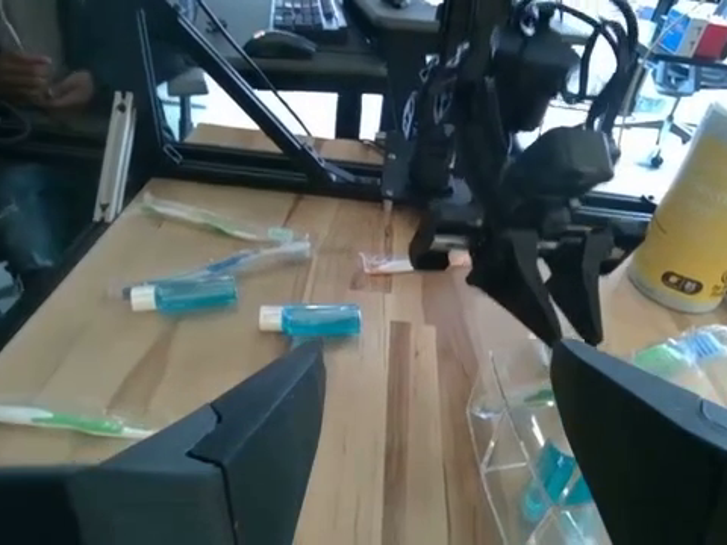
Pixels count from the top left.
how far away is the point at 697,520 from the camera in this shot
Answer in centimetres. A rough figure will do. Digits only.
6
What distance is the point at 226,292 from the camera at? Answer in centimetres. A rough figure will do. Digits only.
47
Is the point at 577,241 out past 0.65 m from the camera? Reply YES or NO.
NO
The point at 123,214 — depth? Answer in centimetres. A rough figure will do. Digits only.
58
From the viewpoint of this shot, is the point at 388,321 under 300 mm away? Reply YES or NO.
NO
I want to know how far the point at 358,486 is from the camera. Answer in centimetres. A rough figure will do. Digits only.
34
